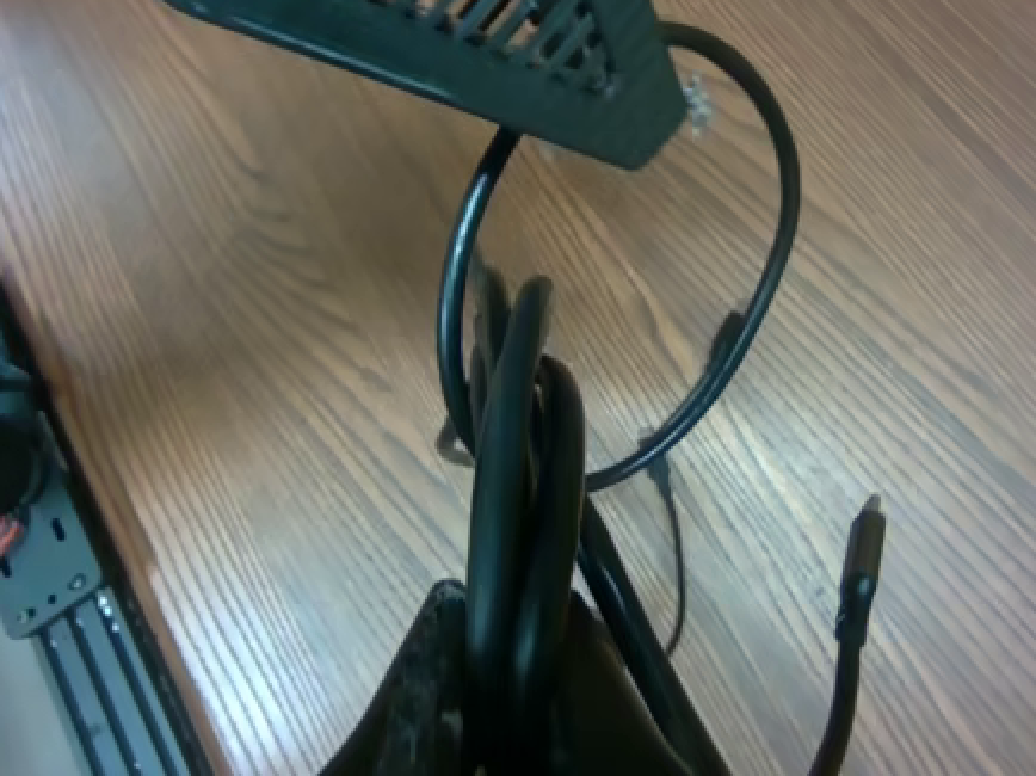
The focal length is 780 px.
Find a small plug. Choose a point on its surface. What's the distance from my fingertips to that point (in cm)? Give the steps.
Where the fingertips would meet: pixel (531, 626), depth ≈ 9.5 cm
Small plug: pixel (865, 538), depth ≈ 41.4 cm
Forward = object depth − fingertip depth = 41.4 − 9.5 = 31.9 cm
Right of the fingertips ≈ 17.8 cm
Down from the fingertips ≈ 7.1 cm
Straight-line distance = √(forward² + right² + down²) = √(31.9² + 17.8² + 7.1²) = 37.2 cm
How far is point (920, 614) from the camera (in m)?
0.401
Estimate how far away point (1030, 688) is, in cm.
38.5
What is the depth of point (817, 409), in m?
0.434
